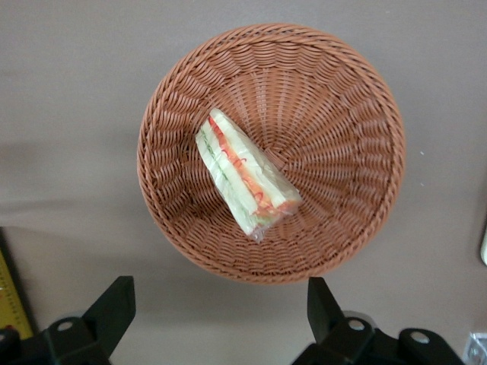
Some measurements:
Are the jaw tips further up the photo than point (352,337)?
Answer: yes
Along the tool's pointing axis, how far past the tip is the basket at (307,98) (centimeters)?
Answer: 20 cm
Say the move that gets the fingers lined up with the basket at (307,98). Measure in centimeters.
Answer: 8 cm to the right and 12 cm up
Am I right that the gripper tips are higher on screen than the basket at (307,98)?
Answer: no
